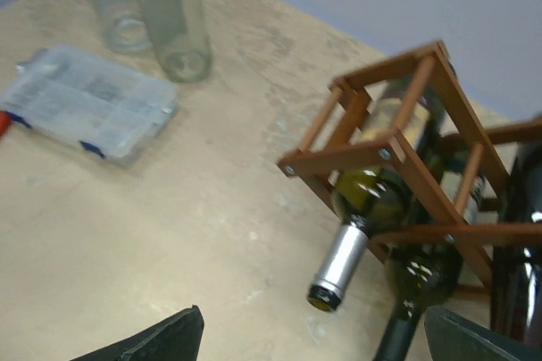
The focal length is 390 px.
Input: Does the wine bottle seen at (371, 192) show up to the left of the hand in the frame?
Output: Nope
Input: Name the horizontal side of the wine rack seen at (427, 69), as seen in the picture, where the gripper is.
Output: left
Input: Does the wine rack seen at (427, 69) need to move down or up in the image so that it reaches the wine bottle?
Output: down
